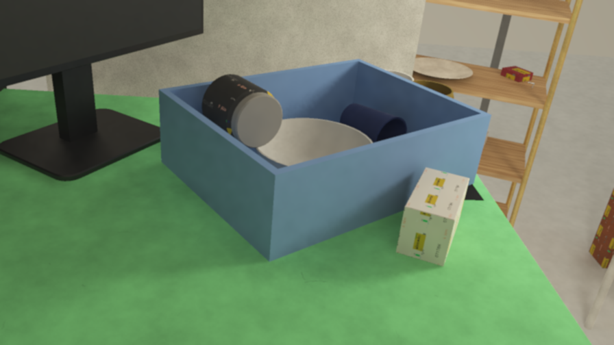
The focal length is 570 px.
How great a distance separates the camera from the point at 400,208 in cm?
81.7

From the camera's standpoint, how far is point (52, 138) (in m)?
0.91

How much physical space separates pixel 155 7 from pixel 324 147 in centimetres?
37.0

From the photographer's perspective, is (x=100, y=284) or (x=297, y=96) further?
(x=297, y=96)

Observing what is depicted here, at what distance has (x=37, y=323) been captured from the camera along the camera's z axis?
22.37 inches

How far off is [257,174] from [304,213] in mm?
78

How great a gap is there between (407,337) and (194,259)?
0.26m

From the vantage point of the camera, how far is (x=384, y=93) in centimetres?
101.6

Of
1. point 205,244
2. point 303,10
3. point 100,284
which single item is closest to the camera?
point 100,284

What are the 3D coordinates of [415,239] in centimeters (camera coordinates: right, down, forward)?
(13.6, 8.4, 71.1)

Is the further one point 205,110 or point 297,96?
point 297,96

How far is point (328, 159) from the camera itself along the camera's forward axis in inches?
26.73

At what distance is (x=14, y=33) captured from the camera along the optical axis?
0.75 m

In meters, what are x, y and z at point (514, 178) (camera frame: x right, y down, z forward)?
(0.682, 0.019, 1.871)

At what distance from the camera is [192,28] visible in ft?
3.46

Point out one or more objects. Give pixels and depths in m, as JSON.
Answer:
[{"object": "monitor", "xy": [68, 59], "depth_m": 0.839}, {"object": "box", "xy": [432, 216], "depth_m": 0.689}, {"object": "cup", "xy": [373, 122], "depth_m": 0.937}, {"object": "jar", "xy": [242, 110], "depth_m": 0.786}]

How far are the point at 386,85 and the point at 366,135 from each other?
122 mm

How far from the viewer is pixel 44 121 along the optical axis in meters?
0.98
